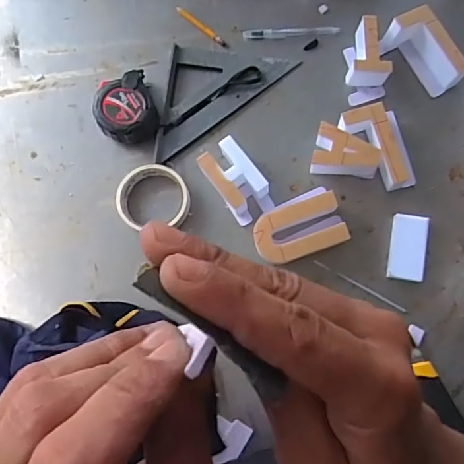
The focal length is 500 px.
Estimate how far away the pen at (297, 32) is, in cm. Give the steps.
Edge pixels: (242, 35), (340, 32)
Real span across the view ≈ 14.0 cm
Span in the image = sqrt((340 - 242)^2 + (35 - 32)^2) = 98 px
Distance = focal length * real span / span in the image = 500 * 14.0 / 98 = 71.4 cm
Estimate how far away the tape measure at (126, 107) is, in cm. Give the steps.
Edge pixels: (112, 79), (139, 144)
Real span across the view ≈ 9.4 cm
Span in the image = sqrt((139 - 112)^2 + (144 - 79)^2) = 70 px
Distance = focal length * real span / span in the image = 500 * 9.4 / 70 = 67.1 cm
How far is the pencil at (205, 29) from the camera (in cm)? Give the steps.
Edge pixels: (176, 8), (228, 47)
Real span across the view ≈ 9.2 cm
Span in the image = sqrt((228 - 176)^2 + (47 - 8)^2) = 65 px
Distance = focal length * real span / span in the image = 500 * 9.2 / 65 = 70.8 cm
